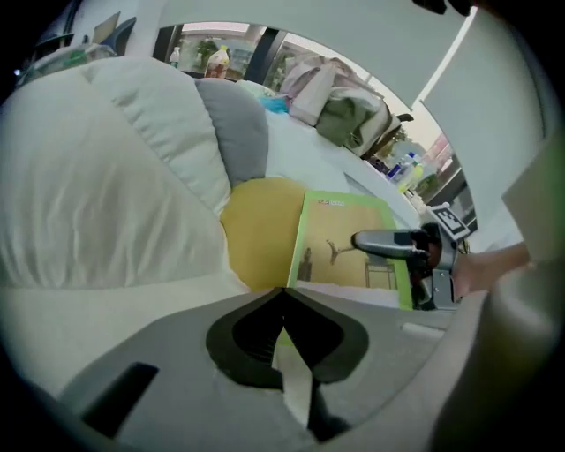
true distance the spot at <177, 248> to the spot at <244, 147> ... 31 centimeters.
camera range to the spot at <280, 232> ... 27 centimeters.
depth at the spot at <207, 243> ... 19 centimeters.
3D distance between the spot at <280, 232> and the spot at <297, 199> ... 12 centimeters.
